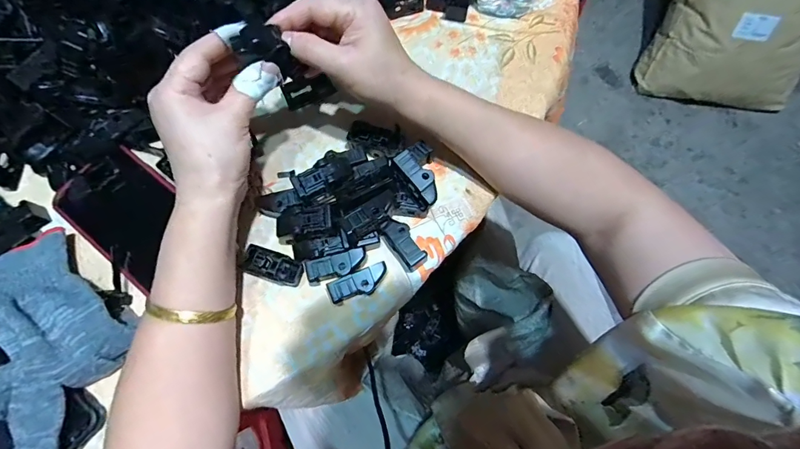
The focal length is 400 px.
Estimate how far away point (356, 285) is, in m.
0.307
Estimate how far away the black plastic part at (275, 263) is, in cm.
32.3
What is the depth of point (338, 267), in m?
0.312
